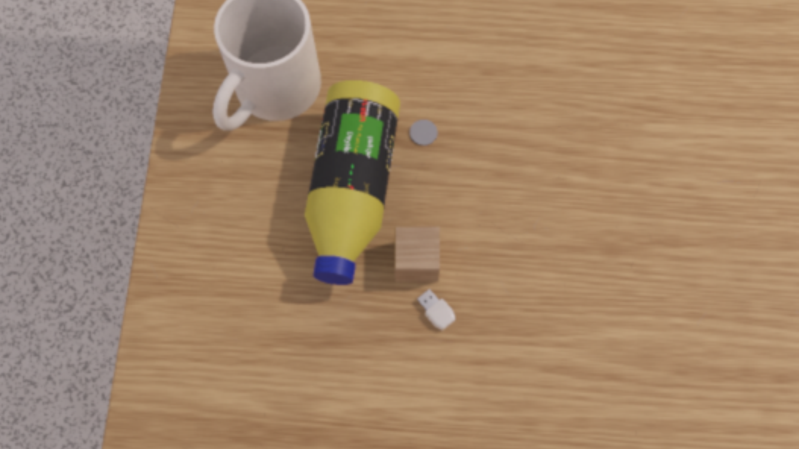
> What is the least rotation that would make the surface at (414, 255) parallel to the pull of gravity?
Around 90°
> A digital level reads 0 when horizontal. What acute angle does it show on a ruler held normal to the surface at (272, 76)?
Around 0°
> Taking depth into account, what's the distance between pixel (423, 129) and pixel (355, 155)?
Around 9 cm
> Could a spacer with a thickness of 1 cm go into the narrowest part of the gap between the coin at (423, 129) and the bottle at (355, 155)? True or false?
True
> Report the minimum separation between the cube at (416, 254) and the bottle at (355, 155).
Around 1 cm
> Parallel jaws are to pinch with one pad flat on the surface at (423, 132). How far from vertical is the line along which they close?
Around 0°
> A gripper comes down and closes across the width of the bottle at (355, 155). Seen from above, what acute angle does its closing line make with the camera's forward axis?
Around 82°
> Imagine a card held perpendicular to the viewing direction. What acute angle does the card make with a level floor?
Around 20°
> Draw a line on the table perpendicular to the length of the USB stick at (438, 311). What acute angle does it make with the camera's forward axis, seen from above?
Around 51°
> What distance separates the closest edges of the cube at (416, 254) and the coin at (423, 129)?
Around 8 cm
